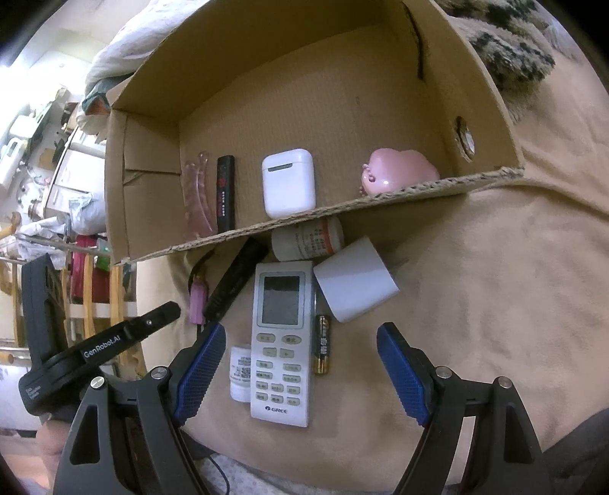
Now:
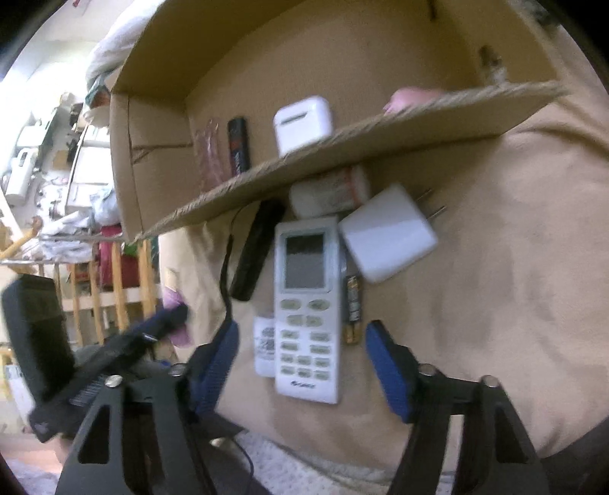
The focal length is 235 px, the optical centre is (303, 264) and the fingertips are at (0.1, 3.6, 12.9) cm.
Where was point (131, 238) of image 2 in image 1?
[117, 261]
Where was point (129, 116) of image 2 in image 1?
[125, 136]
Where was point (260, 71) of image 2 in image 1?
[253, 113]
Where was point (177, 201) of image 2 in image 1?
[163, 231]
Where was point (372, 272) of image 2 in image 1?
[339, 313]
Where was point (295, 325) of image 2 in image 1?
[270, 356]
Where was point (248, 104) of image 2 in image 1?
[239, 144]
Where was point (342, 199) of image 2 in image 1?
[317, 247]
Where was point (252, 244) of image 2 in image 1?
[230, 277]
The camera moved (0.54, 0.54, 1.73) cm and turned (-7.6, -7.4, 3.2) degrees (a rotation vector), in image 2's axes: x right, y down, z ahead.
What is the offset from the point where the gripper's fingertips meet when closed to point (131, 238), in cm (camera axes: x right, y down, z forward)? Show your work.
Same point in image 1: (117, 261)
Lens distortion: too large to triangulate
Depth: about 16.9 cm
Right of the camera: about -15.5 cm
Down from the camera: about -2.3 cm
From the fingertips = (right, down, depth) - fingertips = (-15.5, -2.3, 16.9) - (0.1, 3.6, 12.9) = (-15.6, -5.9, 4.0) cm
Would the fingertips close on that exact spot? no
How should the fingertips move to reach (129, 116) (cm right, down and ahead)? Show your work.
Same point in image 1: (125, 136)
Lens distortion: too large to triangulate
Depth: about 15.7 cm
Right of the camera: about -18.2 cm
Down from the camera: about -15.4 cm
From the fingertips = (right, down, depth) - fingertips = (-18.2, -15.4, 15.7) - (0.1, 3.6, 12.9) = (-18.3, -19.0, 2.8) cm
Would the fingertips close on that exact spot? no
